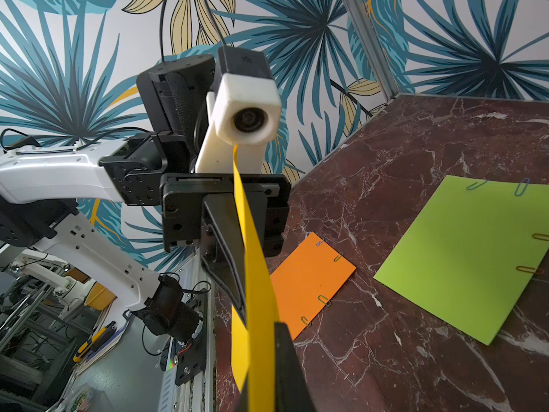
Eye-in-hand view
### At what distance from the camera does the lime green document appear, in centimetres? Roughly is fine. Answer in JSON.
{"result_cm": 32}

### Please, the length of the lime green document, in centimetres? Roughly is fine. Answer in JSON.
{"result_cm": 21}

